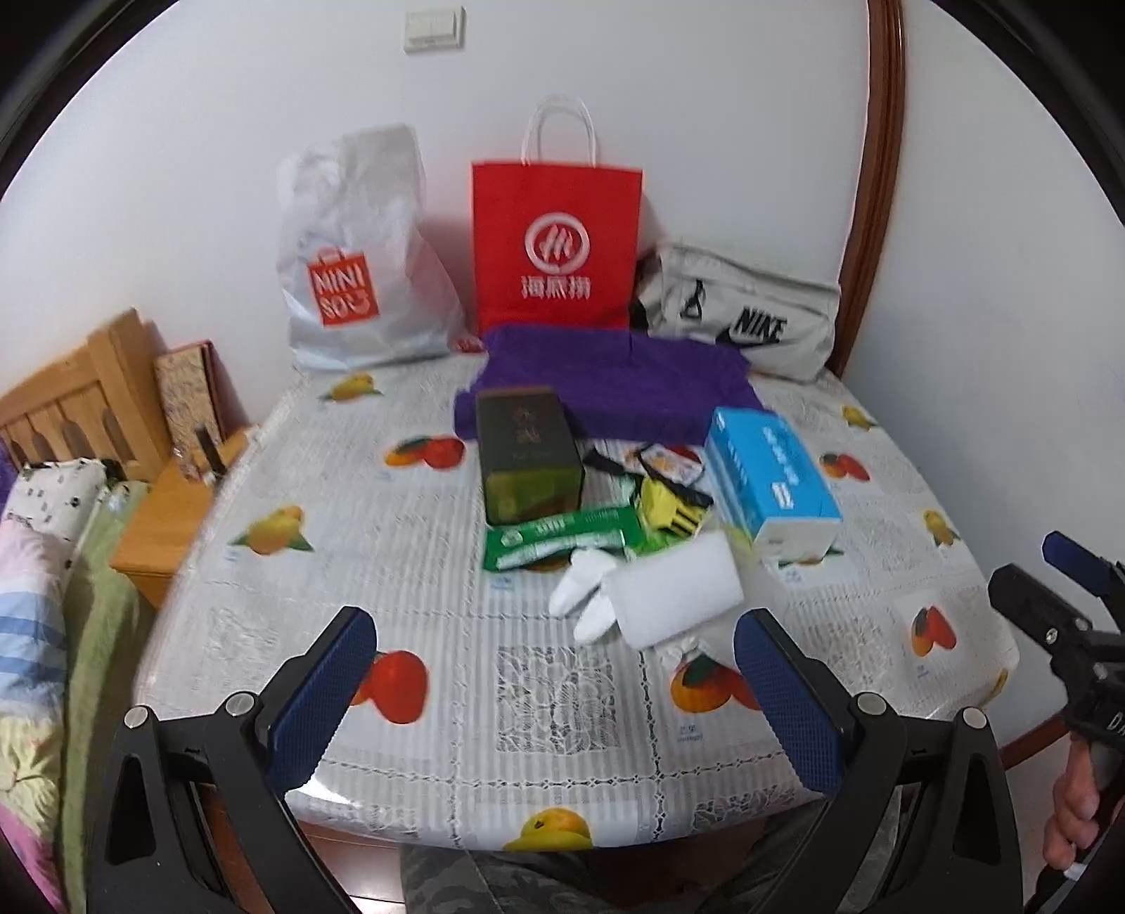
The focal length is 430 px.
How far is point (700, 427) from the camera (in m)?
0.443
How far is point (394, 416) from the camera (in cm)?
47.0
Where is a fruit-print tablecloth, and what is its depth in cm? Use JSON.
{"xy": [338, 548], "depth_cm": 33.0}
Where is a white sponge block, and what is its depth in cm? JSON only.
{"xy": [672, 590], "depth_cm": 25.3}
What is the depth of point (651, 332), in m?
0.644
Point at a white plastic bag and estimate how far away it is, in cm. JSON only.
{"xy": [359, 260], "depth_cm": 41.7}
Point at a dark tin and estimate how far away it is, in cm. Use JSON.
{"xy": [528, 453], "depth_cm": 33.7}
